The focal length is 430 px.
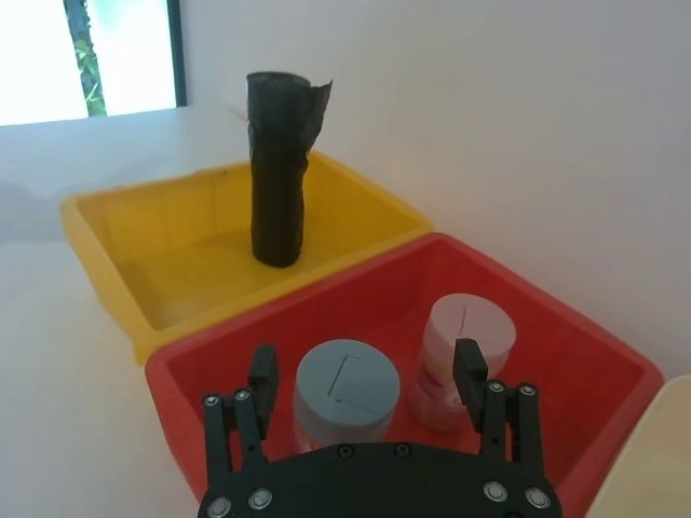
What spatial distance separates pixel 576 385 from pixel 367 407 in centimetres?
16.4

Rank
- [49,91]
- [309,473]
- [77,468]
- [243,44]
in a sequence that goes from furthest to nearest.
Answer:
[49,91]
[243,44]
[77,468]
[309,473]

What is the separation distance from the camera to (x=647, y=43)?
24.7cm

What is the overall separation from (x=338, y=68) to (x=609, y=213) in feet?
0.991

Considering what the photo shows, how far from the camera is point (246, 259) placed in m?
0.389

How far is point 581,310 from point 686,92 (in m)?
0.168

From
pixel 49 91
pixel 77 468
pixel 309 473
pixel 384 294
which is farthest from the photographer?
pixel 49 91

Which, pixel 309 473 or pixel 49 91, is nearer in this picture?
pixel 309 473

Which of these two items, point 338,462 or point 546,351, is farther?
point 546,351

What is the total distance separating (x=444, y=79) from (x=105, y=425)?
0.361 m

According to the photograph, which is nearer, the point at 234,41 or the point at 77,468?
the point at 77,468

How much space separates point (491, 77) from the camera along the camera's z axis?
0.330 meters

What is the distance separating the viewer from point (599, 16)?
0.260 meters

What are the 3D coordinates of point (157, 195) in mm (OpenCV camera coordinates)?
(-160, -55, 366)

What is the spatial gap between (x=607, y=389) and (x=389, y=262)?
150 mm

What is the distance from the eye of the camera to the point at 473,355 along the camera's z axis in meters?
0.161

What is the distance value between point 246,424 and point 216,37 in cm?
65.8

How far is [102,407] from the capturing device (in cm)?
26.6

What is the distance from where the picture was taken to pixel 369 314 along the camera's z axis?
1.001ft

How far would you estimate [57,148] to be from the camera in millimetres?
550

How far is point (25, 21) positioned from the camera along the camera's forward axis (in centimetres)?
119.7

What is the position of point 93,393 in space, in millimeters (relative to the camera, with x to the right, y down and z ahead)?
(-161, 87, 273)

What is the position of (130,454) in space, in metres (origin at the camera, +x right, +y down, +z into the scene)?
(-0.122, 0.113, 0.243)
